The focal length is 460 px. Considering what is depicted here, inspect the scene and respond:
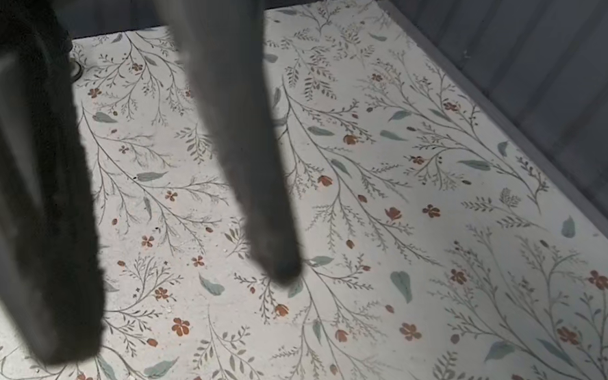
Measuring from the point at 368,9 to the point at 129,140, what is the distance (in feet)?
1.475

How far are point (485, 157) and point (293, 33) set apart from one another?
11.65 inches

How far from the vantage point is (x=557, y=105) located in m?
0.664

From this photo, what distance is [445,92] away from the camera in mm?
699

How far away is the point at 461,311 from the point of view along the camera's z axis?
18.97 inches

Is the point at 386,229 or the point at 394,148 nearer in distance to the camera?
the point at 386,229

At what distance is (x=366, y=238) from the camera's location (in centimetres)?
51.2

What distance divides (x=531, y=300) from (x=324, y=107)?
0.942ft

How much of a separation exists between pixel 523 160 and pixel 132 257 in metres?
0.453

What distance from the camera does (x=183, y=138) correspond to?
0.544 m

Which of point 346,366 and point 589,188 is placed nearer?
point 346,366

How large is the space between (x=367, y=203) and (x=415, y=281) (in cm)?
9.2

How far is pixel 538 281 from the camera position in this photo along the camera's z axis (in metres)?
0.527

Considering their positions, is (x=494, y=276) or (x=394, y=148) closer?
(x=494, y=276)

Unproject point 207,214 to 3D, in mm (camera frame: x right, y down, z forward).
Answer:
(-102, 24, 482)

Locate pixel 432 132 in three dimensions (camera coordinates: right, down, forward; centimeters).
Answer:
(13.7, -6.2, 63.9)

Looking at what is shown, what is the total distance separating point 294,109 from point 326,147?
0.069 m

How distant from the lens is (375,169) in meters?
0.580

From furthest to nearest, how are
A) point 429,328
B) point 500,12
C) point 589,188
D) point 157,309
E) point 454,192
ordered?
point 500,12 → point 589,188 → point 454,192 → point 429,328 → point 157,309

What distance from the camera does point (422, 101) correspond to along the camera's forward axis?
26.61 inches

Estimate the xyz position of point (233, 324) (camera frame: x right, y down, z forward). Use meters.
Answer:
(-0.063, 0.112, 0.412)

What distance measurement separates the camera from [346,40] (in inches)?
29.09

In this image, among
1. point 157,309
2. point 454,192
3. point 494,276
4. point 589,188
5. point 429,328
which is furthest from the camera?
point 589,188
